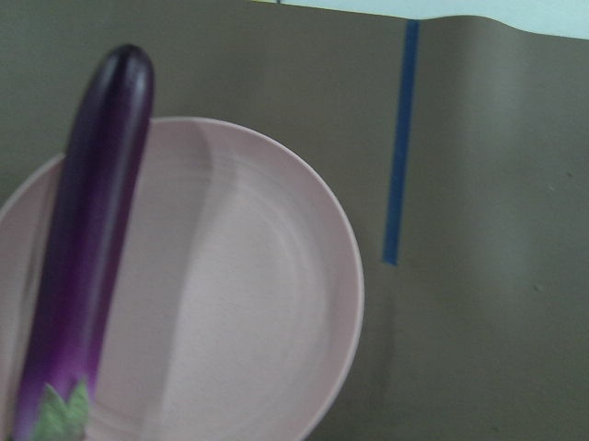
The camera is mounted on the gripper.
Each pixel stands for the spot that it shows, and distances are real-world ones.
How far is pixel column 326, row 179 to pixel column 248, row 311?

4.1 inches or so.

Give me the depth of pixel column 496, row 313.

The camera is 10.8 inches from pixel column 496, row 313.

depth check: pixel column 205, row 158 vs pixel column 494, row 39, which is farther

Pixel column 494, row 39 is the more distant one.

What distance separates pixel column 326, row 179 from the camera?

11.8 inches from the camera.

